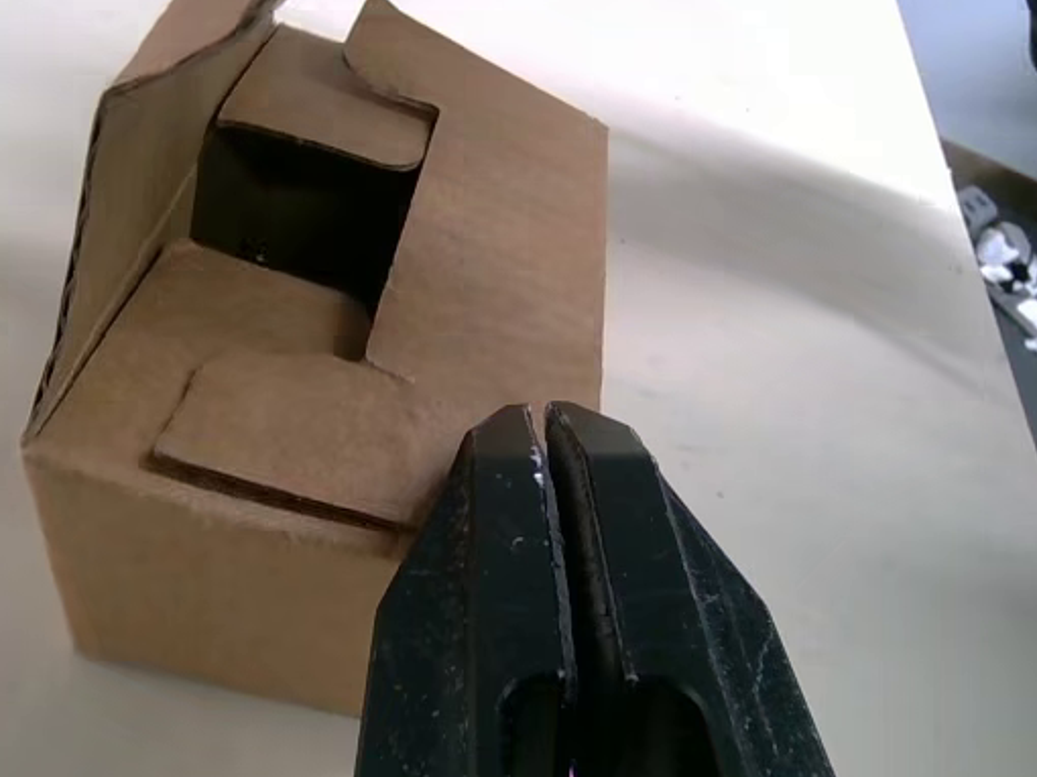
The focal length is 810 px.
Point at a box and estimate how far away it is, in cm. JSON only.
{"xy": [367, 326], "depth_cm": 10.9}
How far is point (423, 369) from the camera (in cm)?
10.5
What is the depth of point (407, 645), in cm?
6.1
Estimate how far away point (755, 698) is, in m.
0.058
